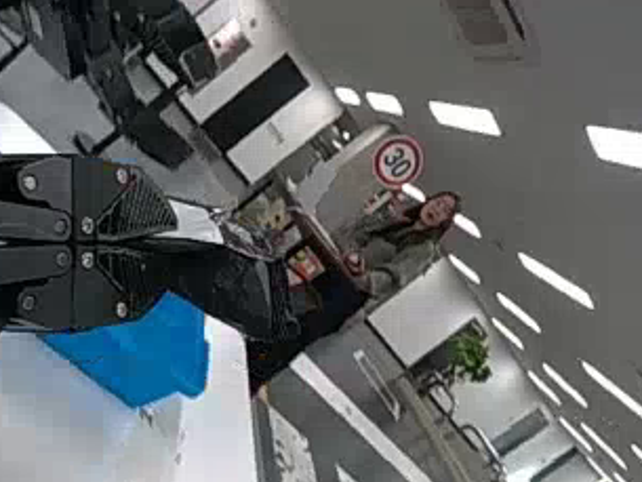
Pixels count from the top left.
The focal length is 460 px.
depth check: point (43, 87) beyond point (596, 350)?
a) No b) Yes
a
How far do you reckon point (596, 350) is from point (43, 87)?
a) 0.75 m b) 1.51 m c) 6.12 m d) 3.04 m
c
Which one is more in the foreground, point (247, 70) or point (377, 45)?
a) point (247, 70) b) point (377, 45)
b
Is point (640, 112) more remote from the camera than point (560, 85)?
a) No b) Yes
a
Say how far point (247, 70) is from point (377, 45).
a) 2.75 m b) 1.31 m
a
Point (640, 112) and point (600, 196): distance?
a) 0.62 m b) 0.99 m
b
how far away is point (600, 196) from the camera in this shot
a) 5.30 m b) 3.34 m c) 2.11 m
b
